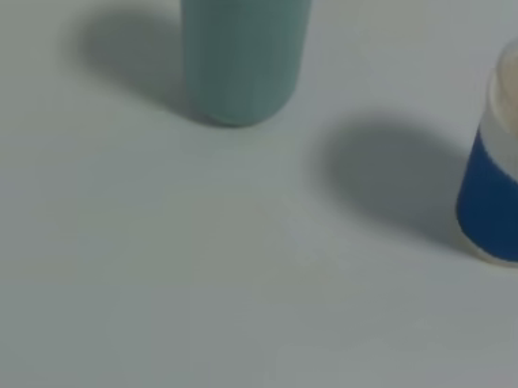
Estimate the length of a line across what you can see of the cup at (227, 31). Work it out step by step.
Physical span ≈ 6.0 cm
Edges: (182, 31), (305, 31)
Apparent span = 305 - 182 = 123 px
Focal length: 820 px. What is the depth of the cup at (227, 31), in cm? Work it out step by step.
Depth = focal length · physical span / apparent span = 820 · 6.0 / 123 = 40.0 cm
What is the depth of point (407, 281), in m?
0.390
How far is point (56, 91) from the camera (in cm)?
46.0
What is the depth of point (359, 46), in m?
0.470
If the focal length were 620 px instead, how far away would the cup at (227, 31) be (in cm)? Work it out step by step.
Depth = focal length · physical span / apparent span = 620 · 6.0 / 123 = 30.2 cm
